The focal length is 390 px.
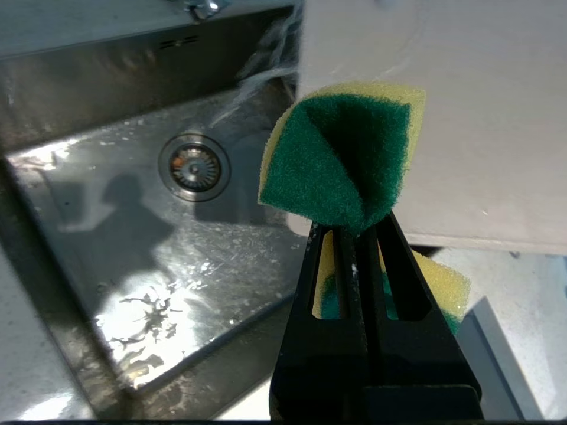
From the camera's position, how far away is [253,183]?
705 millimetres

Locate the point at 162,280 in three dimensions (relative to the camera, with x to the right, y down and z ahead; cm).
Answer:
(-18.4, 10.4, 60.4)

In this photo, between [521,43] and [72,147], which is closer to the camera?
[521,43]

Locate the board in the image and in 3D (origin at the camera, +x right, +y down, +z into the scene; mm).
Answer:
[530,130], at (217, -73, 320)

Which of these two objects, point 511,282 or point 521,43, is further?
point 511,282

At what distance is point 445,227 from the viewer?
303 millimetres

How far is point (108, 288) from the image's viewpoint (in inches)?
22.66

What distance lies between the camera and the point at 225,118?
2.346 feet

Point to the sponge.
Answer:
(341, 159)

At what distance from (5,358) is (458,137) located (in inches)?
16.52

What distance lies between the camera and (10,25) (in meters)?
0.399

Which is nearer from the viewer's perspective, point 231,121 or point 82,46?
point 82,46

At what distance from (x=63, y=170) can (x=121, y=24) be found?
0.822 feet

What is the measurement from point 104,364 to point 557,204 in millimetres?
574

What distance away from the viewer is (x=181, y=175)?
662 millimetres

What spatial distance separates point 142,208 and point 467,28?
0.509 meters

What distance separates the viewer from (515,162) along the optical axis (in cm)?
31.4

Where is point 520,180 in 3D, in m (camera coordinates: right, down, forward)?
(0.202, -0.027, 0.311)

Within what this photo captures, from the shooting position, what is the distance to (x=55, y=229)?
57.1 cm
